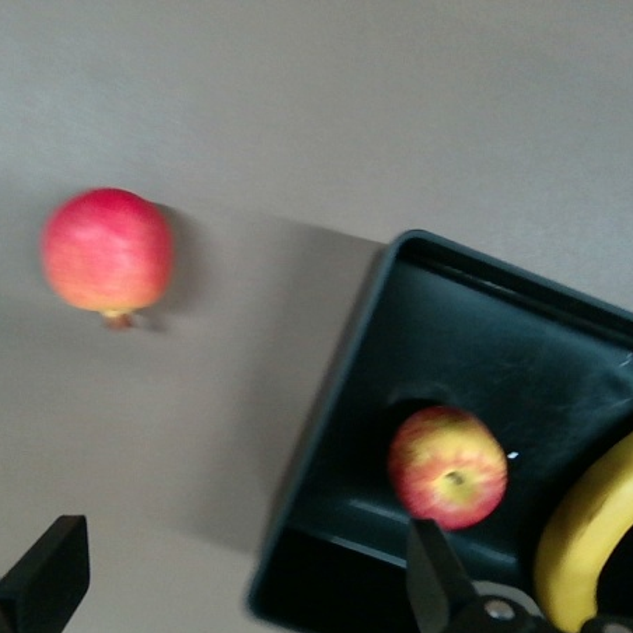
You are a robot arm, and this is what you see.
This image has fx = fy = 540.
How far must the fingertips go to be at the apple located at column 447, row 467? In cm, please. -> 19.1 centimetres
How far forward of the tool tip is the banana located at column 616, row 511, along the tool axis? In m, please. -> 0.178 metres
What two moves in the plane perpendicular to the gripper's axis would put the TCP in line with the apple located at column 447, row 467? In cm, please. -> Right: 10.8 centimetres and down: 2.5 centimetres
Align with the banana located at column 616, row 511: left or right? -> Right
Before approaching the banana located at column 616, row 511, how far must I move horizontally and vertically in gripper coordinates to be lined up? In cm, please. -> Right: 22.6 centimetres and down: 6.3 centimetres
